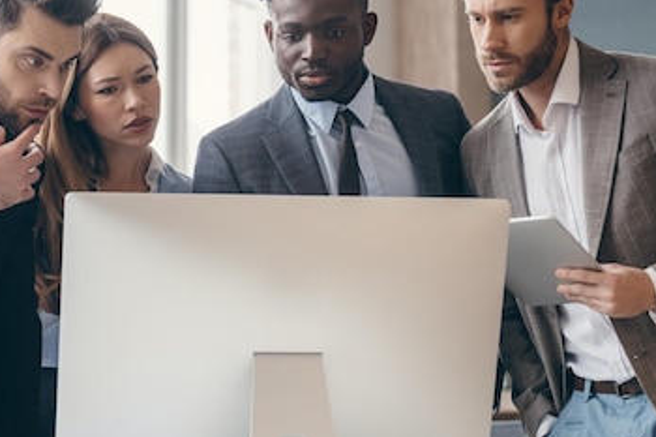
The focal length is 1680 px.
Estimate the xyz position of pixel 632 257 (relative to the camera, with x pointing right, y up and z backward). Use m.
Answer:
(0.47, -0.06, -2.62)

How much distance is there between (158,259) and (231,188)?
64 cm

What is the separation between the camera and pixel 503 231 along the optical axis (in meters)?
2.14

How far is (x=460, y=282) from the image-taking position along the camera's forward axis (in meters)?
2.14

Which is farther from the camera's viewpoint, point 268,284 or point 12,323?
point 12,323

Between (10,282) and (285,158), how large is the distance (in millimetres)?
473

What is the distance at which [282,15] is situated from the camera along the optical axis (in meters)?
2.69

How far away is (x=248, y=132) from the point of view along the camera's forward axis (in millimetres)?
2708

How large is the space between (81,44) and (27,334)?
0.54 m

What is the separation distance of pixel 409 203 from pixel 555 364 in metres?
0.65

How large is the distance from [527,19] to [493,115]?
19cm

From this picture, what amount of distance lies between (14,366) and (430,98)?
0.84 meters

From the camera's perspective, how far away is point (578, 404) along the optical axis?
2.64 m

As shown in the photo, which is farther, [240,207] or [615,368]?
[615,368]

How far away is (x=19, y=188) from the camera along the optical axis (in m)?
2.37

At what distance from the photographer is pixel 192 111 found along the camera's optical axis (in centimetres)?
566

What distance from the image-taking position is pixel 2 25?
259 centimetres

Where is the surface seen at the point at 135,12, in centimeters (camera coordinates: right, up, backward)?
(-62, 67, -541)

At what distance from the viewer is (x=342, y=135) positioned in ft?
8.87

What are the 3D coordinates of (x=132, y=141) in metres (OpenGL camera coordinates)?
(-0.35, 0.14, -3.00)

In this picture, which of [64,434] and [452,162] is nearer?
[64,434]
